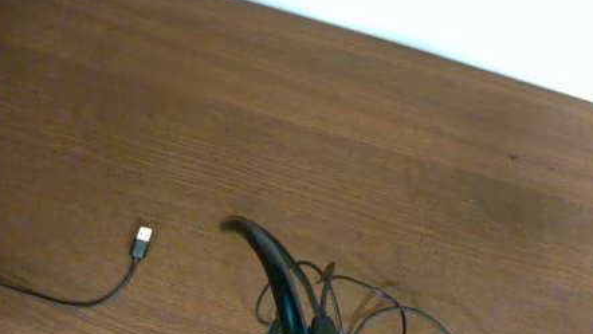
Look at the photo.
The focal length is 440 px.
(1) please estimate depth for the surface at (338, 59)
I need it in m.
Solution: 0.543 metres
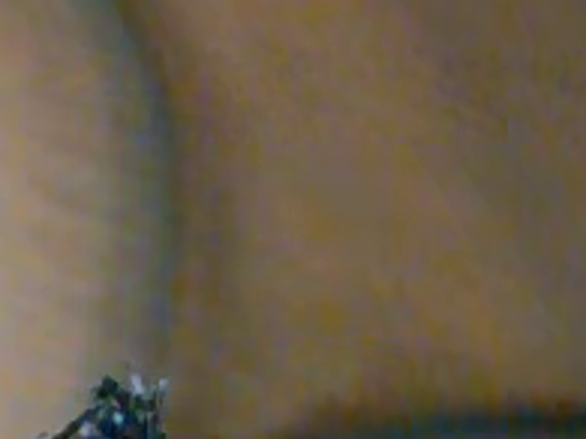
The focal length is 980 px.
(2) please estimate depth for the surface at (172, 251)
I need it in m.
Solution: 0.122 metres
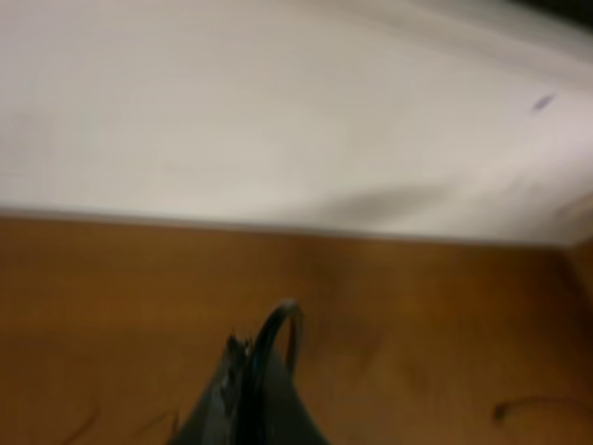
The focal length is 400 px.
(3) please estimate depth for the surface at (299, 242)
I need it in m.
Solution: 0.652 metres
